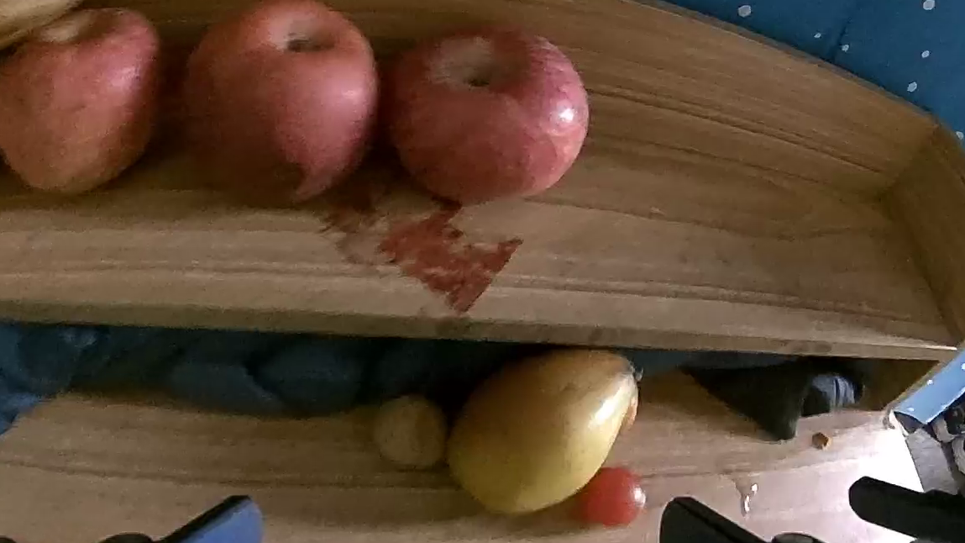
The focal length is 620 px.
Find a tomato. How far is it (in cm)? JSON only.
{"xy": [611, 498], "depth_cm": 22.3}
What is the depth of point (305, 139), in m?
0.169
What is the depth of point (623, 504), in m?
0.222
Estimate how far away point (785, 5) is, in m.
0.221
